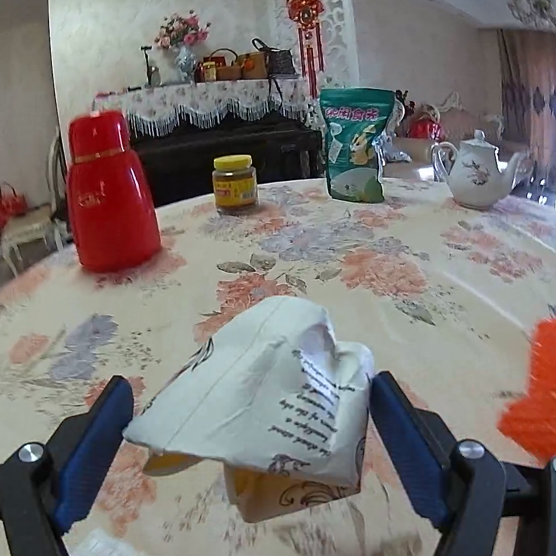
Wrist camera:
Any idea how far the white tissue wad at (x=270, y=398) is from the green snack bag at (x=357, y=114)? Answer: Looks like 71.0 centimeters.
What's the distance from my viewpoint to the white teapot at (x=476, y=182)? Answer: 60.5 centimeters.
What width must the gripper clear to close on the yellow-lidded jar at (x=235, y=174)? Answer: Something like 8.5 centimeters.
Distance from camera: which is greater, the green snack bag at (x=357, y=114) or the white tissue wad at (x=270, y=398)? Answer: The green snack bag.
